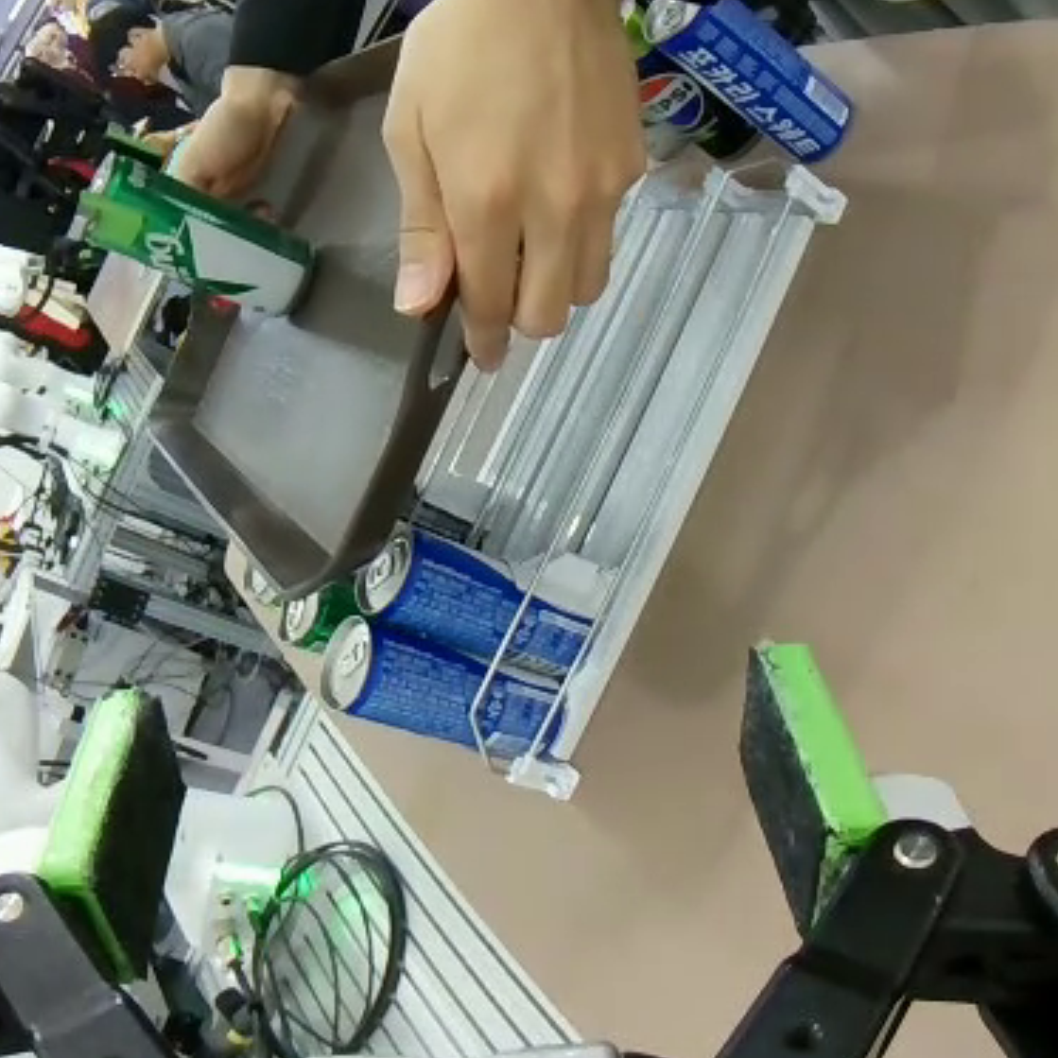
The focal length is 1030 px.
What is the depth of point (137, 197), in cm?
51.2
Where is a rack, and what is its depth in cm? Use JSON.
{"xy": [574, 455], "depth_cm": 66.7}
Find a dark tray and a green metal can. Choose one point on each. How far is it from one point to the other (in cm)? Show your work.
Dark tray: at (296, 424), depth ≈ 55.6 cm
Green metal can: at (140, 211), depth ≈ 51.6 cm
Gap in the image plane ≈ 13.8 cm
Depth gap = 55.6 - 51.6 = 4.0 cm
Total distance = √(gap in the image plane² + depth gap²) = √(13.8² + 4.0²) = 14.4 cm
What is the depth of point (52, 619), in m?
2.411
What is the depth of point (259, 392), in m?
0.612
